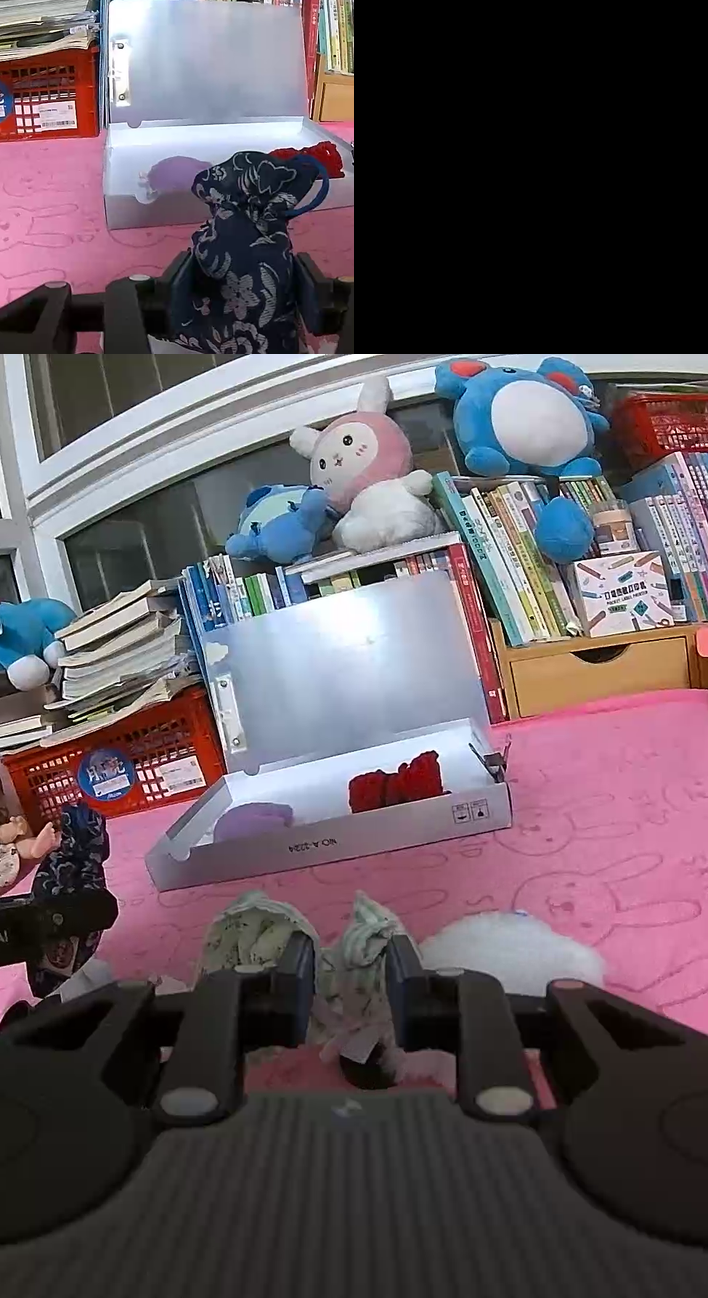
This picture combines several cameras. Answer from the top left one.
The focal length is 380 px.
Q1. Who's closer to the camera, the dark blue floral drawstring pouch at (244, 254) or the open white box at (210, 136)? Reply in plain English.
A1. Comparing the dark blue floral drawstring pouch at (244, 254) with the open white box at (210, 136), the nearer to the camera is the dark blue floral drawstring pouch.

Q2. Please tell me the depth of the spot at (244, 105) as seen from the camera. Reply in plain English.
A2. The distance between the lens and the spot at (244, 105) is 57.8 cm.

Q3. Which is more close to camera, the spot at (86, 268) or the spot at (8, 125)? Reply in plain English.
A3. Of the spot at (8, 125) and the spot at (86, 268), the one nearer the lens is the spot at (86, 268).

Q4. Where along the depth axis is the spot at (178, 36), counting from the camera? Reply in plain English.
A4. The range from the camera to the spot at (178, 36) is 54.7 cm.

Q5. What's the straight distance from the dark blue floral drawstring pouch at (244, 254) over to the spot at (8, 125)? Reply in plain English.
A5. Measured in 3D, the distance from the dark blue floral drawstring pouch at (244, 254) to the spot at (8, 125) is 53.2 cm.

